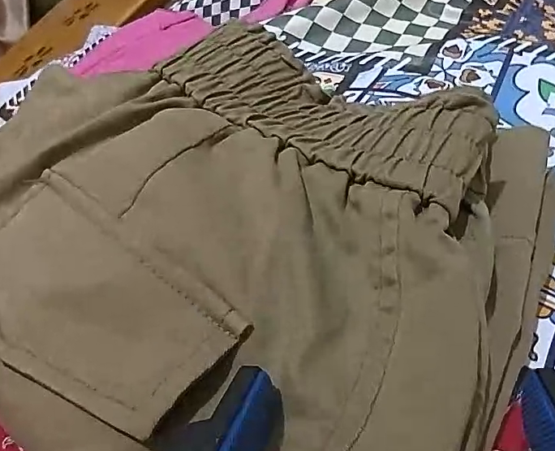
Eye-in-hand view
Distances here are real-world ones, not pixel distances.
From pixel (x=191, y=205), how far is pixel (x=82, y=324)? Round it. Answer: 0.05 meters
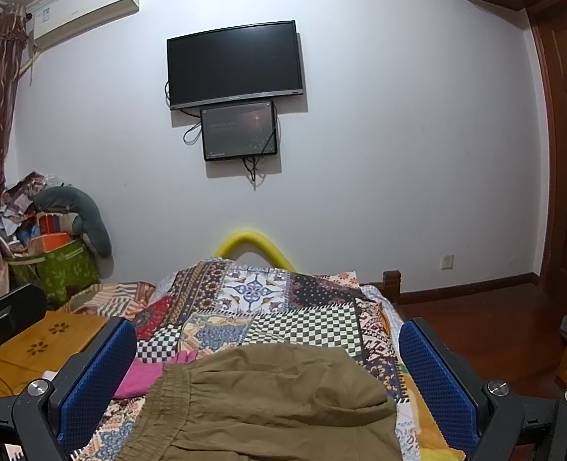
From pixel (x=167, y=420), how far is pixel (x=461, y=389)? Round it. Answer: 0.46 meters
